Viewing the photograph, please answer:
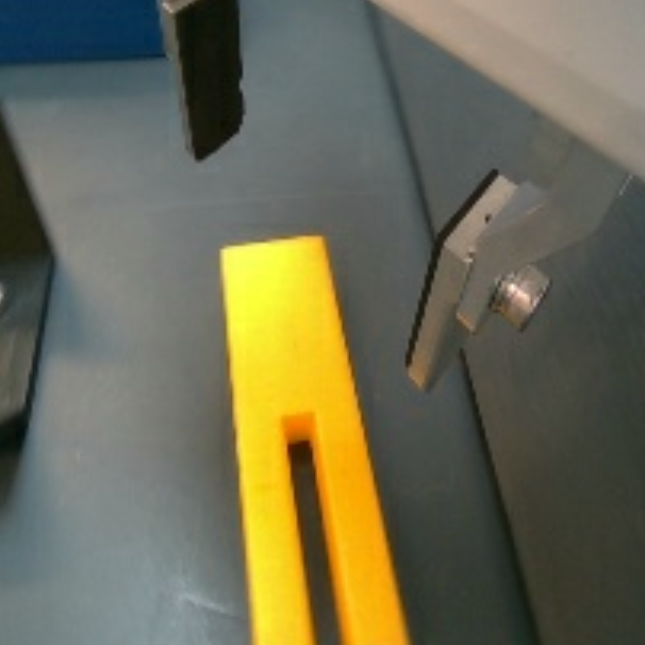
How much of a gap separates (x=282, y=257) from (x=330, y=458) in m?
0.083

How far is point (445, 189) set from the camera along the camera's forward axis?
0.924 ft

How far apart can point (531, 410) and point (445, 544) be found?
2.17 inches

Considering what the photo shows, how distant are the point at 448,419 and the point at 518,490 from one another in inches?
1.55

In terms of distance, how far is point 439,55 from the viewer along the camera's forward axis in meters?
0.317

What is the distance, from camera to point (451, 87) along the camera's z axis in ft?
0.988

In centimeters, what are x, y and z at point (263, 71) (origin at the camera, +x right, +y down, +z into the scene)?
(-4.2, -13.4, 35.2)

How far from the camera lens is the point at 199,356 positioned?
241 millimetres

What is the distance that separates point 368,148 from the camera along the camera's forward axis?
0.321 m

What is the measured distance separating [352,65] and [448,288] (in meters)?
0.275

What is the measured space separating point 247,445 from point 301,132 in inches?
7.08

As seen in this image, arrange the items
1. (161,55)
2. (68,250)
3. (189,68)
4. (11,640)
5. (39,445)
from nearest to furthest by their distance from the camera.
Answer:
(189,68)
(11,640)
(39,445)
(68,250)
(161,55)

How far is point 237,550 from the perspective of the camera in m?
0.200

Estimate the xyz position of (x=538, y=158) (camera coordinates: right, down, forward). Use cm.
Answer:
(4.2, -2.4, 9.9)

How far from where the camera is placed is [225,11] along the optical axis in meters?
0.138

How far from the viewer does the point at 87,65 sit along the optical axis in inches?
13.49

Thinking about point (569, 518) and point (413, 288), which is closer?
point (569, 518)

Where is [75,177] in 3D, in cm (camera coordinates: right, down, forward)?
(-14.9, -6.6, 29.0)

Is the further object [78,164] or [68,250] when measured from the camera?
[78,164]

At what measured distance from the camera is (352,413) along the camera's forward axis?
0.211m

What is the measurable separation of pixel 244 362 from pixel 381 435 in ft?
0.221

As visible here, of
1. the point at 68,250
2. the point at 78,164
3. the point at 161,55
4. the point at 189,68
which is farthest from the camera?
the point at 161,55

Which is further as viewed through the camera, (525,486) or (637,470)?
(525,486)
